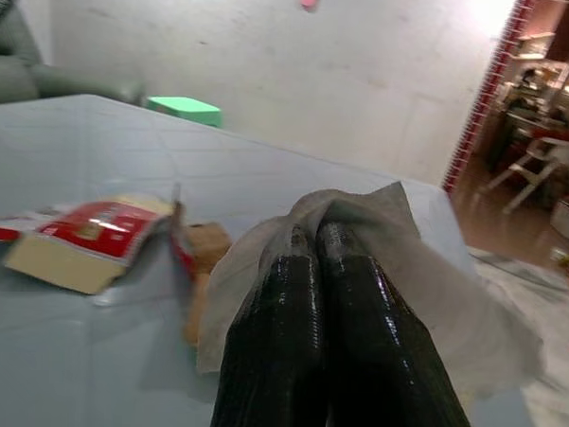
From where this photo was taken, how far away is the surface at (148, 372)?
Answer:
Roughly 0.220 metres.
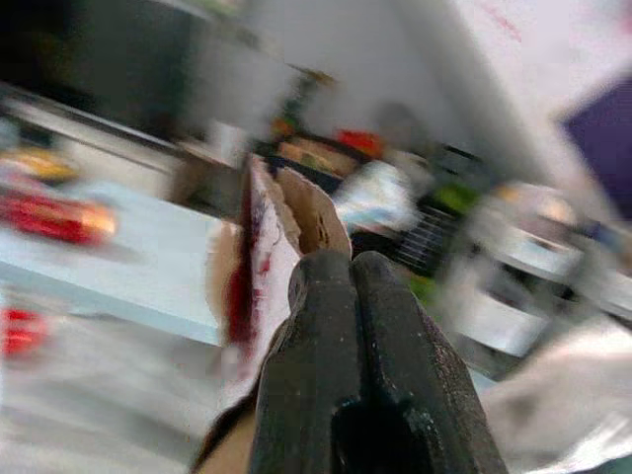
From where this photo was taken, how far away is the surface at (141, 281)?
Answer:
Roughly 0.854 metres.
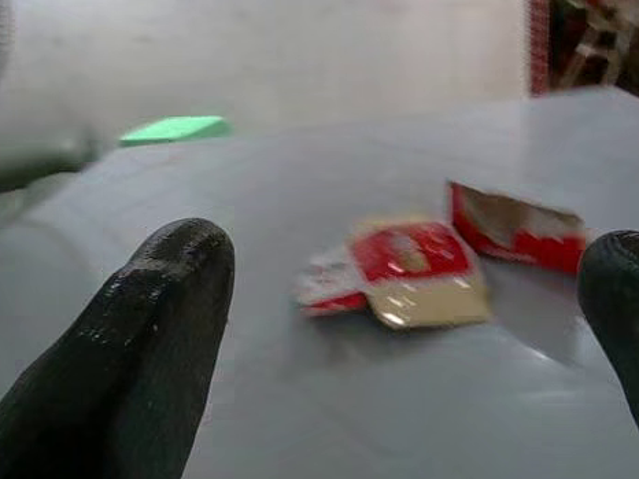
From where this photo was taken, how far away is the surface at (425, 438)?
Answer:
Roughly 0.258 metres.
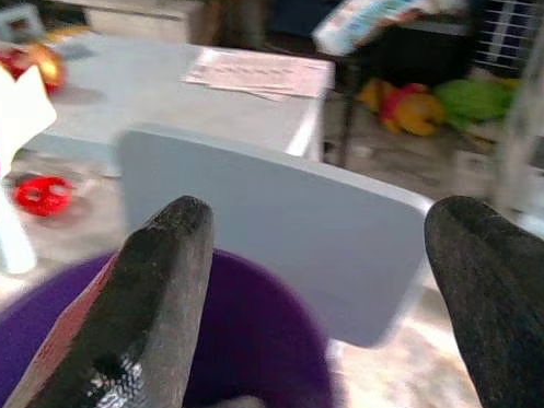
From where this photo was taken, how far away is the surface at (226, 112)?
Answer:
Roughly 0.884 metres.
